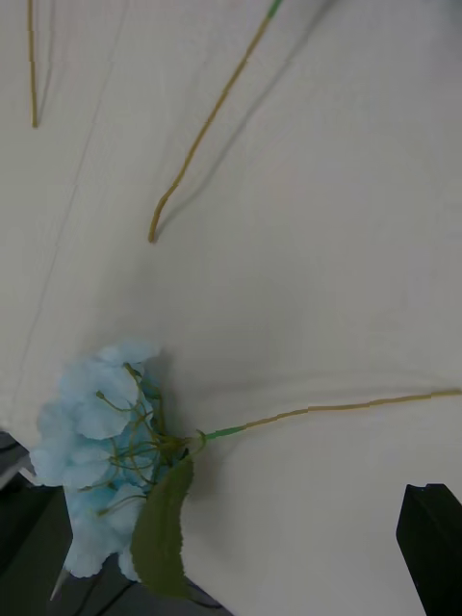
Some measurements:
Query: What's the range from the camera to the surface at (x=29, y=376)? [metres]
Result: 0.37 metres
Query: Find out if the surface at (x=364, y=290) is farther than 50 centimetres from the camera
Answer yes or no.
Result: no
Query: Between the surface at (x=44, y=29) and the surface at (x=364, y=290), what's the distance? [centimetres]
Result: 30 centimetres
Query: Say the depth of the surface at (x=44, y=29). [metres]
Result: 0.28 metres
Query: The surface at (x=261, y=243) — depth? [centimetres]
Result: 25 centimetres
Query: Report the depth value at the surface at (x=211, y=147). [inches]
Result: 10 inches
